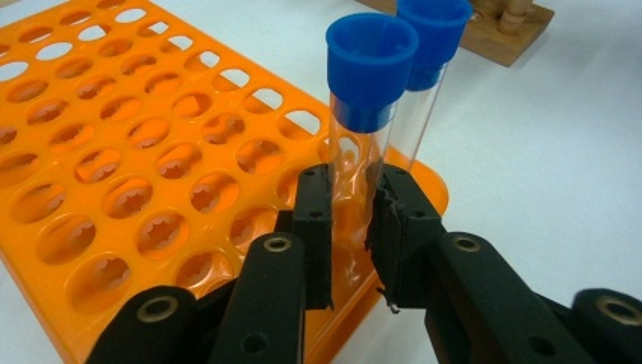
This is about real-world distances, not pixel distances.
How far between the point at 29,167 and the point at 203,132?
69 millimetres

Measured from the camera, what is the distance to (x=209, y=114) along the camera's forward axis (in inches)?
5.60

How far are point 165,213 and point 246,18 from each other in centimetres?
21.8

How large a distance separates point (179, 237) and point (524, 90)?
0.23 metres

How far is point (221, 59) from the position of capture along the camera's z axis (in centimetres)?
16.4

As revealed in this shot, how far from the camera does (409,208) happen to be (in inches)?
3.00

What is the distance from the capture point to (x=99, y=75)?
0.16 meters

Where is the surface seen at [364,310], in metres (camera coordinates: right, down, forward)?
(0.012, 0.036, 0.094)

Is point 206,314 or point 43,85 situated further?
point 43,85

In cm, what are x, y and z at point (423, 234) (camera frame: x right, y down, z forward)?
(2.3, 1.1, 7.3)

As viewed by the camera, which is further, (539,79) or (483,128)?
(539,79)

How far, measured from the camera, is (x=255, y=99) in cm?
15.1

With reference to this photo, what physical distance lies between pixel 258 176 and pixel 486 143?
14.4cm

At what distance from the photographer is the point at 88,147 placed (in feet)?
0.43

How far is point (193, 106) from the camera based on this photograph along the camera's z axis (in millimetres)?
149

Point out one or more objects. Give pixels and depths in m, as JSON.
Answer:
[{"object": "blue cap", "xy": [371, 69], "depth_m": 0.050}, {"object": "orange rack", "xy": [114, 152], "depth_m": 0.132}]

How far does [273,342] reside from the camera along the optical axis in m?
0.05

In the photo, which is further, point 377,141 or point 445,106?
point 445,106
